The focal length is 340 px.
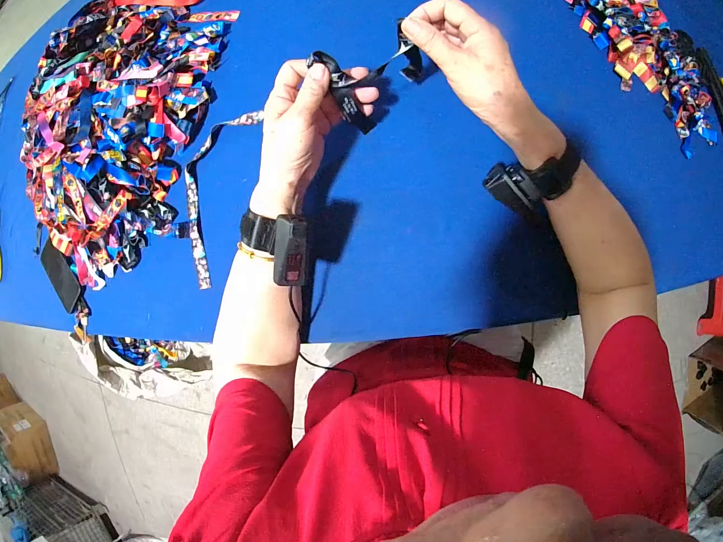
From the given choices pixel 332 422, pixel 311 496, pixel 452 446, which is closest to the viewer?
pixel 311 496

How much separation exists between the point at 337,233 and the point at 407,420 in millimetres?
225

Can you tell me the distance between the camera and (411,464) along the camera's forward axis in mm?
227

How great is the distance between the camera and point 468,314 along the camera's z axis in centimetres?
39.4

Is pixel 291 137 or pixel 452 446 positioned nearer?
pixel 452 446

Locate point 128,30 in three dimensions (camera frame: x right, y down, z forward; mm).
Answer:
(-392, -410, 356)

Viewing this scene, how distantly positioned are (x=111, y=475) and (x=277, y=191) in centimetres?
229.8

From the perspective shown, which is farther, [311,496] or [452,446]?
[452,446]

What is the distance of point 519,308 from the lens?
1.271ft

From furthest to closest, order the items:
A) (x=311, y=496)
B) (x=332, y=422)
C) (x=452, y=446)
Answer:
(x=332, y=422) > (x=452, y=446) > (x=311, y=496)

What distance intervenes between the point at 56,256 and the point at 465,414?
0.719 m

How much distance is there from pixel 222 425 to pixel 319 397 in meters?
0.218

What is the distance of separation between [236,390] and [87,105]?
0.474 meters

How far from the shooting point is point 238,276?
1.100 ft

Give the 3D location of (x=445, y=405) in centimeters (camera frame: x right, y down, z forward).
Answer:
(7.7, 12.1, 27.9)

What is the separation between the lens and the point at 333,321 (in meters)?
0.402

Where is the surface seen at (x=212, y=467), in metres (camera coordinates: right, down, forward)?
(-0.123, 0.175, 0.235)

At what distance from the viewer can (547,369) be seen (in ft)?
3.472

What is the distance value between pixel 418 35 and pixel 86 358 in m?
1.247

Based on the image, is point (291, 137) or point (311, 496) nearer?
point (311, 496)

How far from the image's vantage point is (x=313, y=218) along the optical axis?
15.57 inches

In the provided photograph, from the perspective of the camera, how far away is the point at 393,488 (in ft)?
0.690

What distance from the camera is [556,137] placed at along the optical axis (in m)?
0.241
